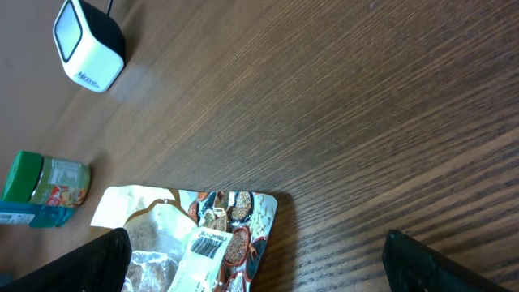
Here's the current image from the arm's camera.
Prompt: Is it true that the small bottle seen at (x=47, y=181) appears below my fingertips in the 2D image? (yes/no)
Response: No

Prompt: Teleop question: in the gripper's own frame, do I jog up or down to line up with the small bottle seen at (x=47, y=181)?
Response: Down

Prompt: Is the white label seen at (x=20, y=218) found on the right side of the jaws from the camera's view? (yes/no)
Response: No

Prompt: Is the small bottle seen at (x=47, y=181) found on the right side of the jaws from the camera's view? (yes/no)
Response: No

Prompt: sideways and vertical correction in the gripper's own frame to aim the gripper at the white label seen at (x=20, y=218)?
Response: 33.8 cm left / 17.8 cm down

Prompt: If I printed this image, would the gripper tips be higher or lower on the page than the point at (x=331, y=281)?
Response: Higher

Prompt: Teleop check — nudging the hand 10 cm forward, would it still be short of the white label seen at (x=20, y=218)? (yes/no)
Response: Yes

